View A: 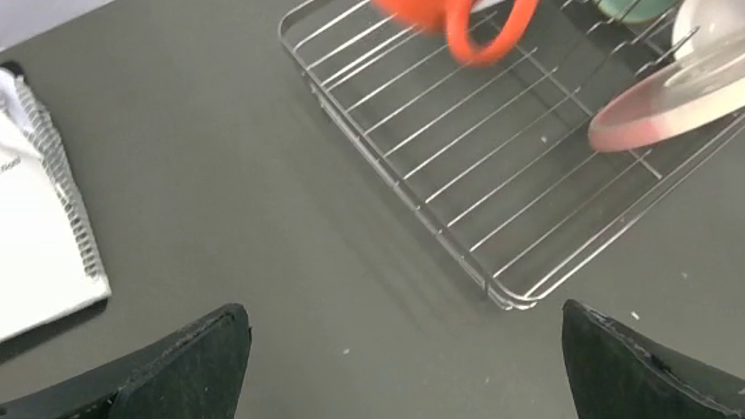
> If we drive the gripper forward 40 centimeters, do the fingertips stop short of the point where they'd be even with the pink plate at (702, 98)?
no
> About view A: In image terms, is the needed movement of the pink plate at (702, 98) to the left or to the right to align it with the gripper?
left
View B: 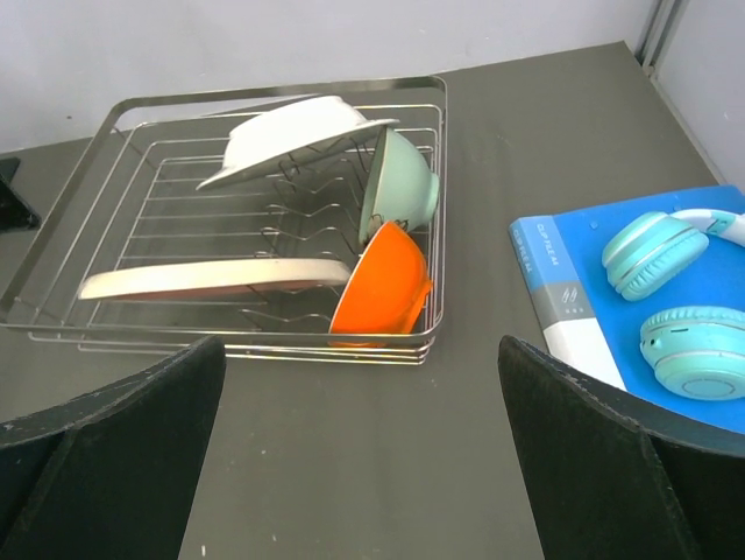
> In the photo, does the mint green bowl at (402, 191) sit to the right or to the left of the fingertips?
right
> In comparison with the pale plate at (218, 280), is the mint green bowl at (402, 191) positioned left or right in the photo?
right
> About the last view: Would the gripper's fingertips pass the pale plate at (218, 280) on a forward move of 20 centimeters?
yes
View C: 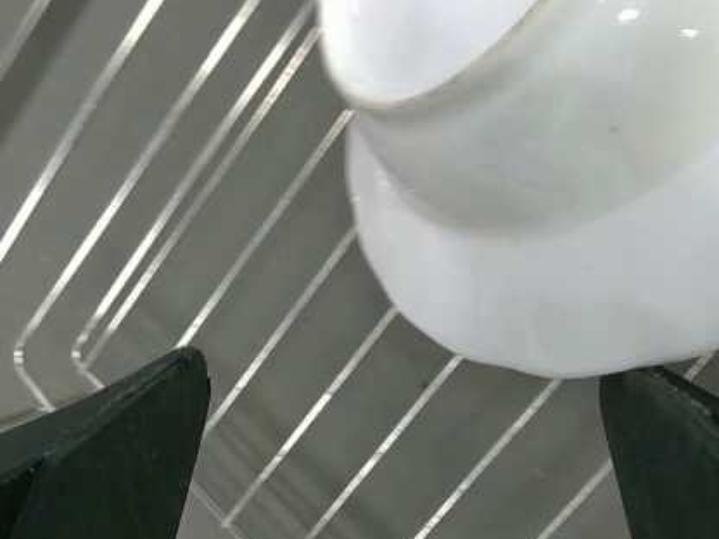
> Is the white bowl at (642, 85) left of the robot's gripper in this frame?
no
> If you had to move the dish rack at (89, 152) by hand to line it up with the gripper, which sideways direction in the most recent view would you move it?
right
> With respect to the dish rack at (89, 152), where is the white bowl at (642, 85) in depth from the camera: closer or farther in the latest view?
closer
